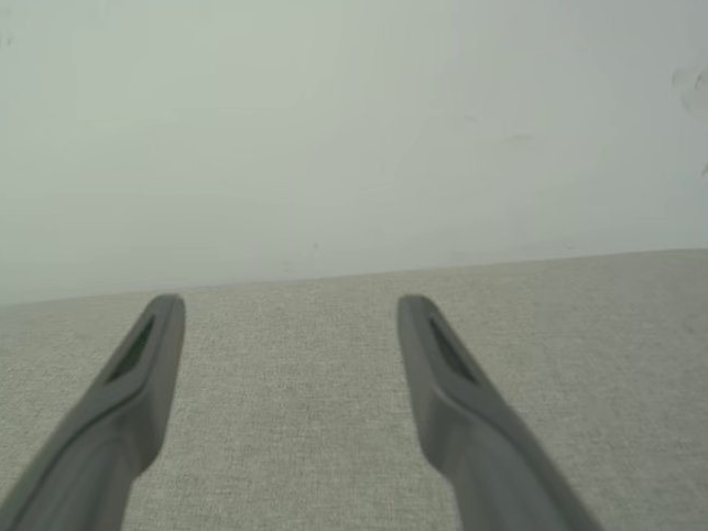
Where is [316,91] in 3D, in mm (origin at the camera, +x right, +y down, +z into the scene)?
(-41, -185, 575)

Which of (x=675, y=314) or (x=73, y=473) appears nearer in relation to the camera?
(x=73, y=473)

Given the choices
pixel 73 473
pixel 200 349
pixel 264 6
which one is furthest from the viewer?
pixel 264 6

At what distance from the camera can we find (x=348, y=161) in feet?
1.980

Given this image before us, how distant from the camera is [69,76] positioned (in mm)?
570

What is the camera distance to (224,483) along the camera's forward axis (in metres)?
0.259

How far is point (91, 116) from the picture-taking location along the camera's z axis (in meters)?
0.586

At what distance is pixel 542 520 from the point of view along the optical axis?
0.217 feet

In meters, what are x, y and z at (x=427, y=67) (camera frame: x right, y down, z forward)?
(0.073, -0.202, 0.565)

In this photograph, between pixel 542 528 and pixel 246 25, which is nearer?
pixel 542 528

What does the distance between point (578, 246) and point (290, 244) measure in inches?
12.91

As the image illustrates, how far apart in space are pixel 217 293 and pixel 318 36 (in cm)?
28.6

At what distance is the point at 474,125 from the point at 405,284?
0.747 ft

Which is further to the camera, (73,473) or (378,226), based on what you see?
(378,226)

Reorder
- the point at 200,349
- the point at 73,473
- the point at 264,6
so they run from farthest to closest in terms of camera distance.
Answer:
1. the point at 264,6
2. the point at 200,349
3. the point at 73,473

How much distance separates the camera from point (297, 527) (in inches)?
9.21

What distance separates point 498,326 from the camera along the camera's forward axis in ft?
1.227

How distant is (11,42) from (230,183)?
28.9cm

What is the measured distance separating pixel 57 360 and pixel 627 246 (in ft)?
1.947

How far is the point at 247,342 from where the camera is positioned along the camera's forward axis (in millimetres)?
379

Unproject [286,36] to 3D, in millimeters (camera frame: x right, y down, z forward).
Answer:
(-71, -236, 554)

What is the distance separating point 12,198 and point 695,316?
707 mm

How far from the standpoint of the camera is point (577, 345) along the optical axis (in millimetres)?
347
